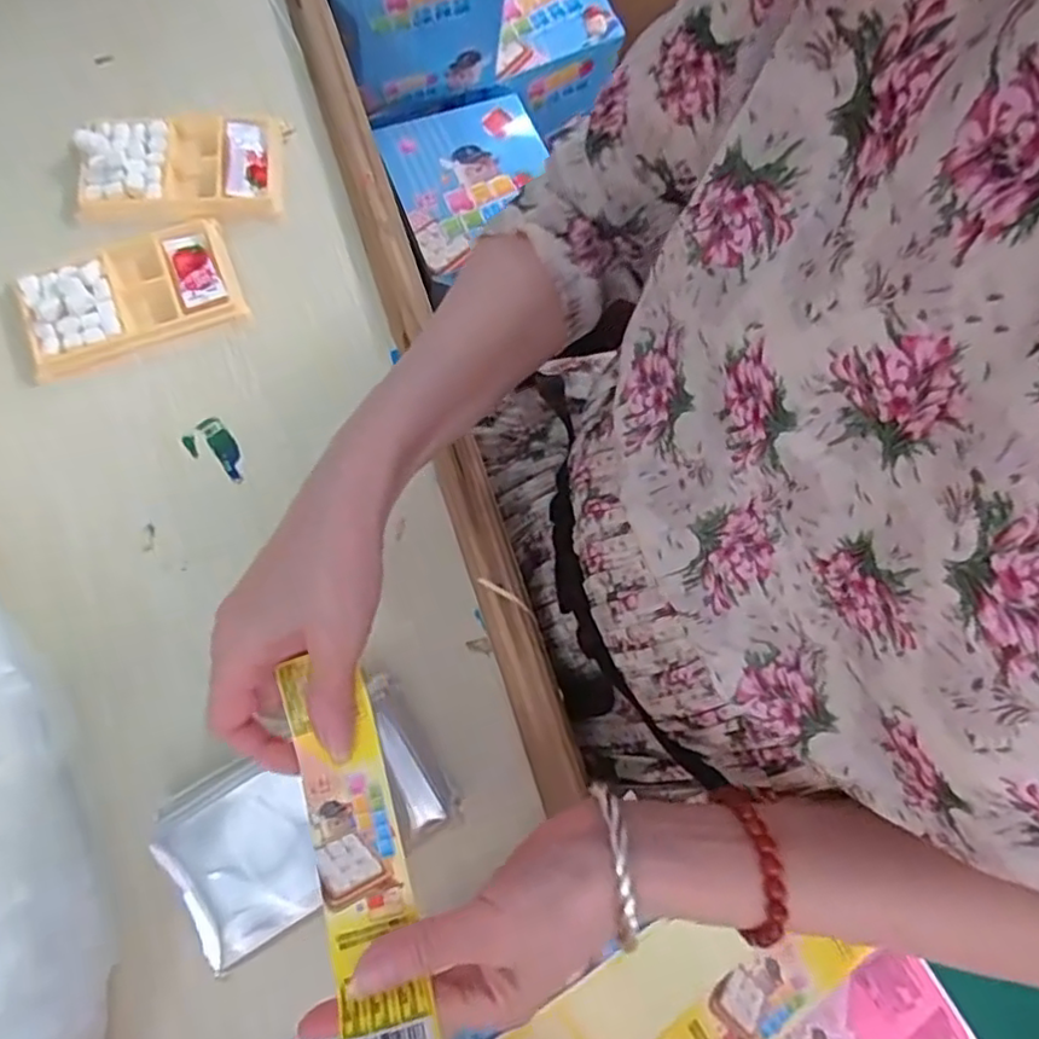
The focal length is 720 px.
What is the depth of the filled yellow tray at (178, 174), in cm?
49.0
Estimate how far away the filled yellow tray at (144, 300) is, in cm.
46.8
